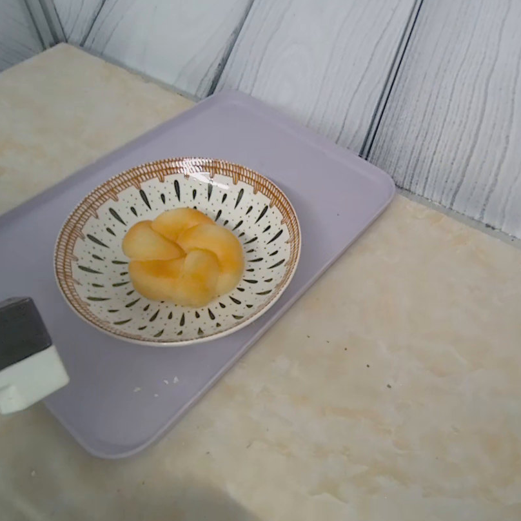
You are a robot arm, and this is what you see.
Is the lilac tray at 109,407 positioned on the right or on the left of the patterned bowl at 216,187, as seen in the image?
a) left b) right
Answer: a)
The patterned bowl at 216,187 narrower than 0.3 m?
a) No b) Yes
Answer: b)
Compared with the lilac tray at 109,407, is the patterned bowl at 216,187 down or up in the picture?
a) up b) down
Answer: a)
